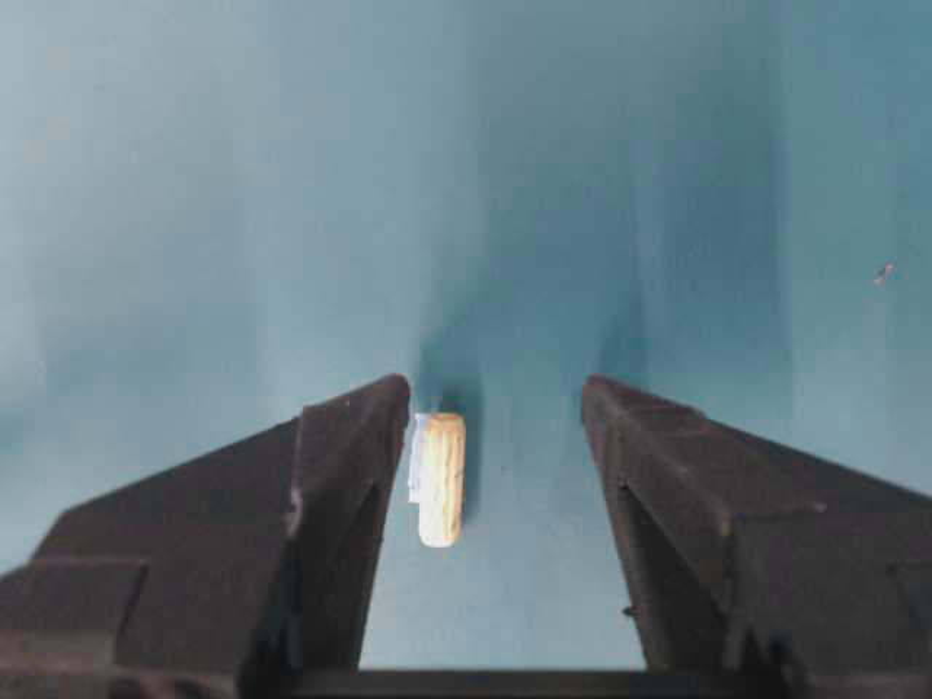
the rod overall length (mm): 23
